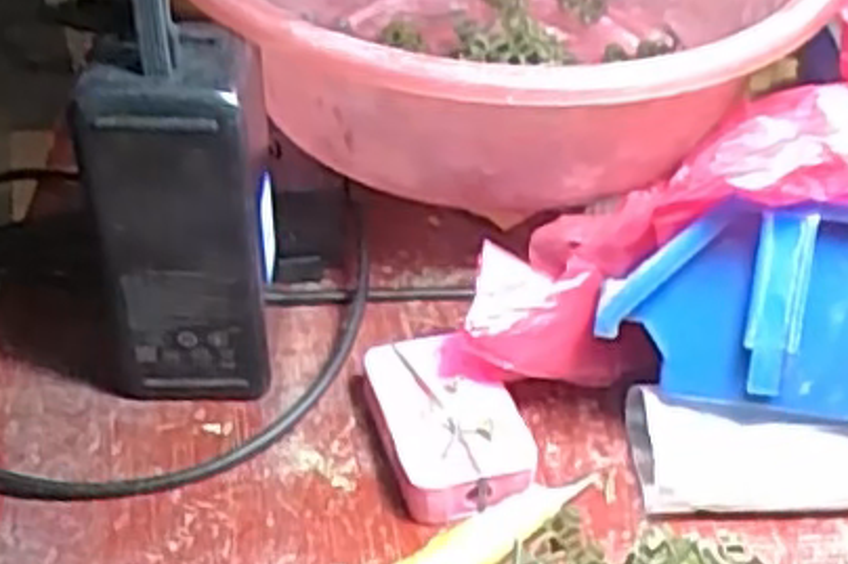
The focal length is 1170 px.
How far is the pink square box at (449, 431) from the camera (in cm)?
41.7
